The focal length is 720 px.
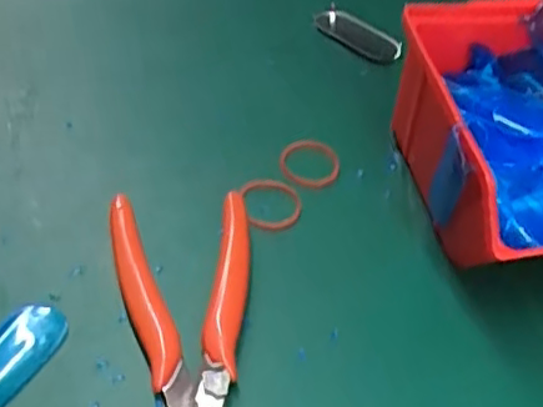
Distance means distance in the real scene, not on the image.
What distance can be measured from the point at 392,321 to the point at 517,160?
93 mm

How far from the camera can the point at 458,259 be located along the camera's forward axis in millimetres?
311

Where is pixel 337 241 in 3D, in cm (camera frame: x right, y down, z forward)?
(2.9, 1.7, 31.5)

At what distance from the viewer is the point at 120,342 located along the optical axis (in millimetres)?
272

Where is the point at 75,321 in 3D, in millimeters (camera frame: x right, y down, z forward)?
(-75, 45, 277)

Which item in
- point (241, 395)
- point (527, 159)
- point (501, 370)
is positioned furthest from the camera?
point (527, 159)

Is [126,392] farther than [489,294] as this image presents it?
No

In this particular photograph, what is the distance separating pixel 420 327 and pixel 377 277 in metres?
0.027

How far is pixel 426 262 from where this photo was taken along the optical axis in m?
0.315

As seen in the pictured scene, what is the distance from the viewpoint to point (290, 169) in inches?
13.61

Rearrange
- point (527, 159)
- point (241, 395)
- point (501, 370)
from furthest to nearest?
point (527, 159) → point (501, 370) → point (241, 395)

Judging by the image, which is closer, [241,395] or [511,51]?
[241,395]

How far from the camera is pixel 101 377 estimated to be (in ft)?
0.858

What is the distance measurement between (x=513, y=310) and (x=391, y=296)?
0.168 feet

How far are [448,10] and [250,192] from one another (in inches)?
4.98

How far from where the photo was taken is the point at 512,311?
30.1cm

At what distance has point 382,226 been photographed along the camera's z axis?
32.2cm

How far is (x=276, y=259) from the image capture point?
0.305 metres

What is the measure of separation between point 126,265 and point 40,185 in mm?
106

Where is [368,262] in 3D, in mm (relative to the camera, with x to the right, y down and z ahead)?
(42, 26, 311)

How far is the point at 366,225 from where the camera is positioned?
1.055 ft

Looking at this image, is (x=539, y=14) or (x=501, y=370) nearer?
(x=501, y=370)

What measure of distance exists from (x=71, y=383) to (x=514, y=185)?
0.659 ft
